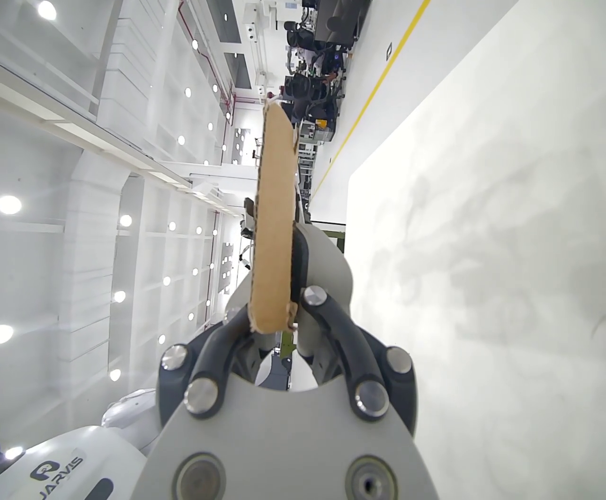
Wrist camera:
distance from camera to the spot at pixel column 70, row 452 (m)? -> Maybe 0.285 m.
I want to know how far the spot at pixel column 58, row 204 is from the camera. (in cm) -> I'd estimate 352.6 cm.
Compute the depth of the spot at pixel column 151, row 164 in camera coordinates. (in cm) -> Looks like 451.7 cm.
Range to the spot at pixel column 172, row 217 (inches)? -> It's about 236.2 in away.
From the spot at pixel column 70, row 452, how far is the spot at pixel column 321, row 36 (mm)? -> That's roughly 4505 mm.
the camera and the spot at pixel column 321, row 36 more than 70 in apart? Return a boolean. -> true
